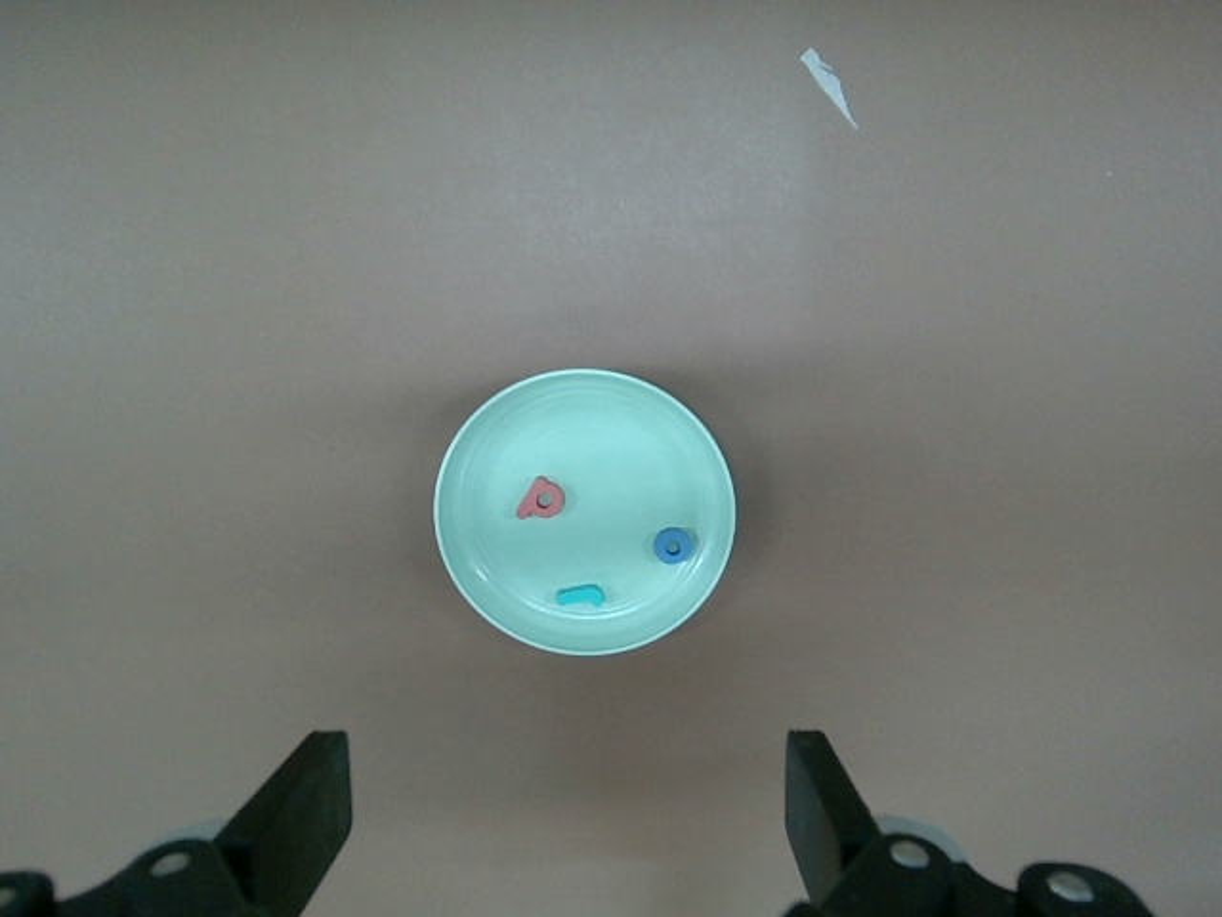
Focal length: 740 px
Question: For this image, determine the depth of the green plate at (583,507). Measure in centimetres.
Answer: 51.1 centimetres.

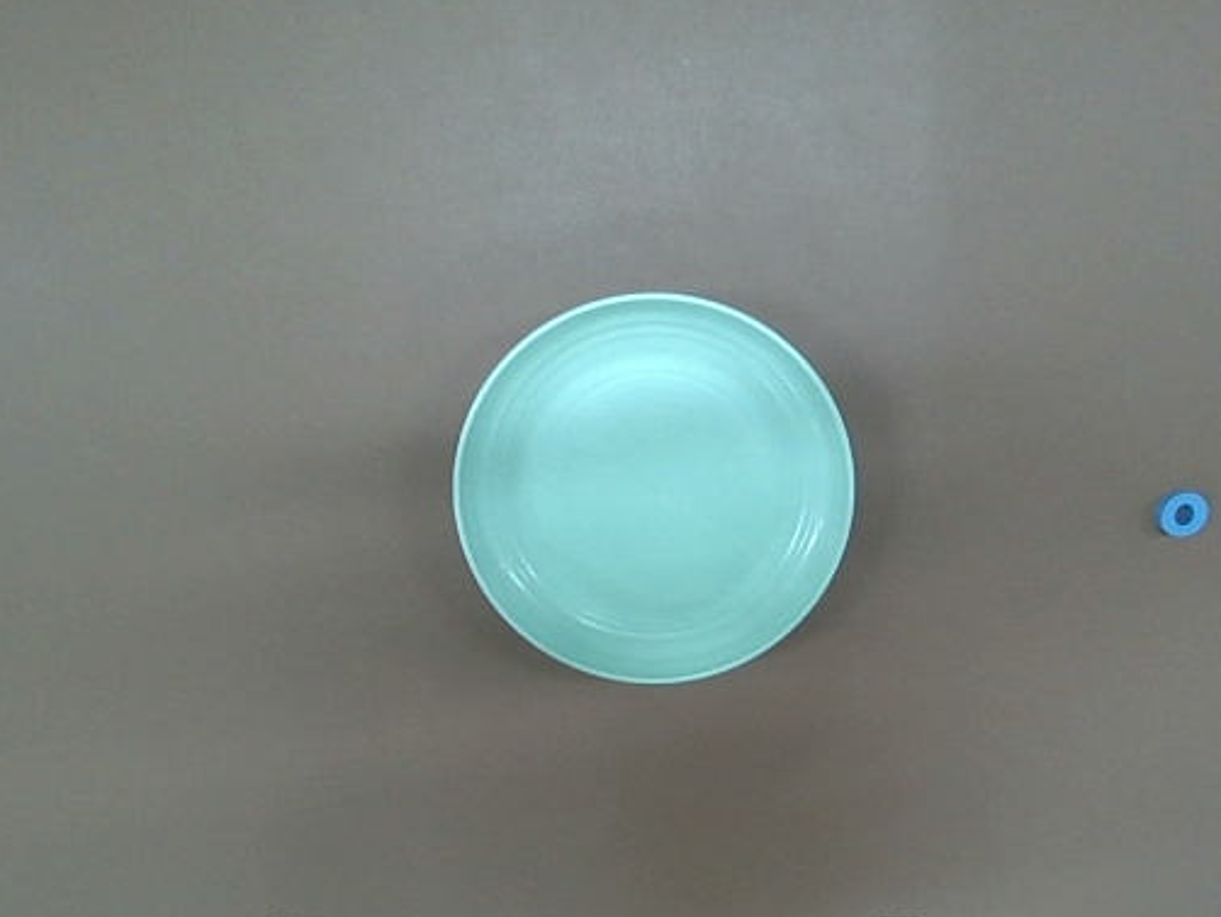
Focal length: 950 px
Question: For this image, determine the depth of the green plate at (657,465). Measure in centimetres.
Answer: 48.7 centimetres.

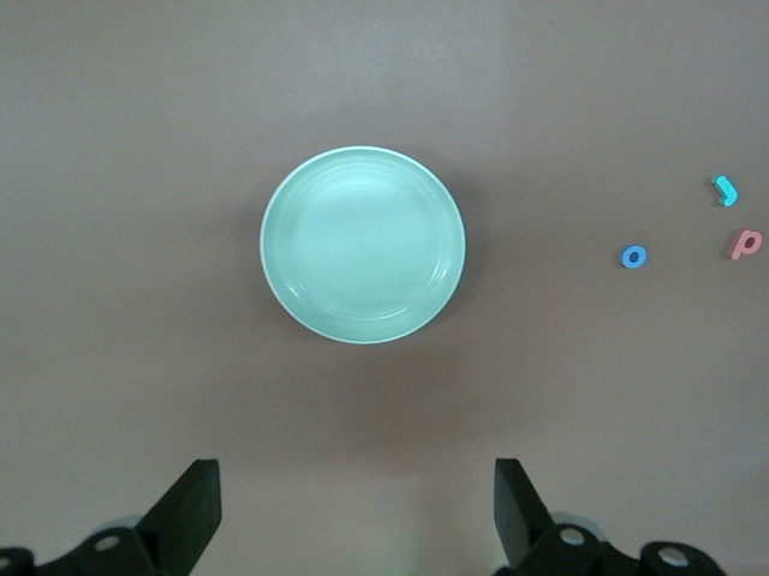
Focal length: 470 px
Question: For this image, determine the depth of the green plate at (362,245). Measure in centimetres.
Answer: 47.5 centimetres.

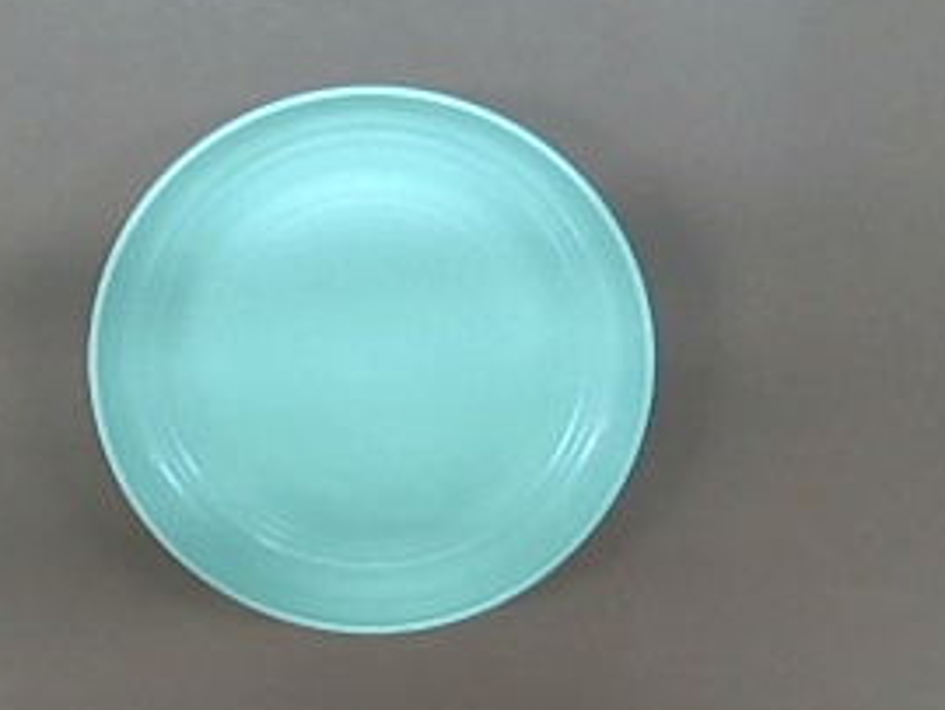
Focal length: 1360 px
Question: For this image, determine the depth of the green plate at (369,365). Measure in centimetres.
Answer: 50.1 centimetres.

